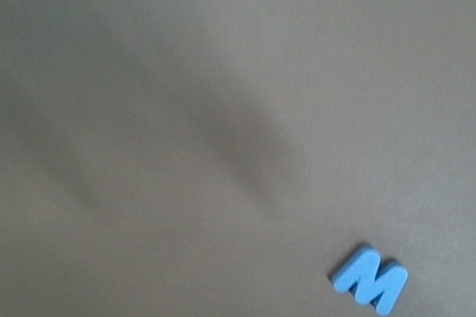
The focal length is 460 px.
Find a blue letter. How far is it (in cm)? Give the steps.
Position in the image: (376, 286)
Endpoints: (345, 263), (398, 295)
Size in pixels = sqrt((398 - 345)^2 + (295 - 263)^2) = 62 px
True size ≈ 3.7 cm
Depth = focal length * true size / size in pixels = 460 * 3.7 / 62 = 27.5 cm
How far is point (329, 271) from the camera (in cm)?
26.6
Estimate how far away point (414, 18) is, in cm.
23.2
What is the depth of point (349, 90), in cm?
24.1
